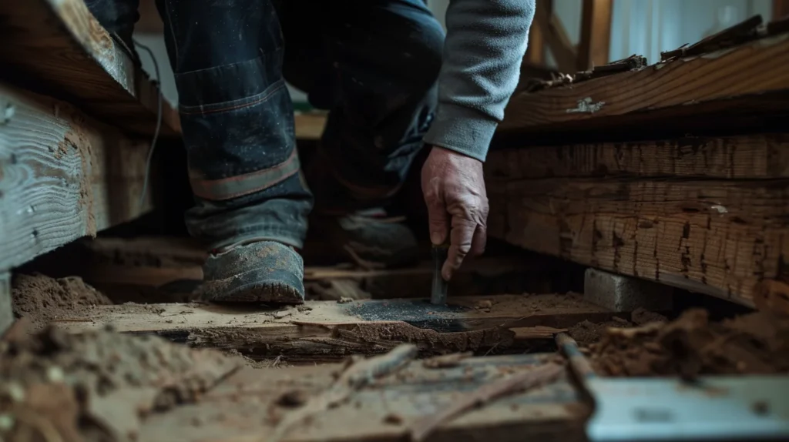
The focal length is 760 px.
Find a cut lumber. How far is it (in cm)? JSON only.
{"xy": [348, 326], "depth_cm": 79.5}
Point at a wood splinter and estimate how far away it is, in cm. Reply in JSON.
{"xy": [485, 397], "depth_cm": 58.0}
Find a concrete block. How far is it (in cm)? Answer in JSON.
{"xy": [626, 292], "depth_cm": 82.9}
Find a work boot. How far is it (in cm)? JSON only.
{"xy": [254, 274], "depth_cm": 82.7}
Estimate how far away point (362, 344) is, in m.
0.794
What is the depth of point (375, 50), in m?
1.035
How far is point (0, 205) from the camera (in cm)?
63.3
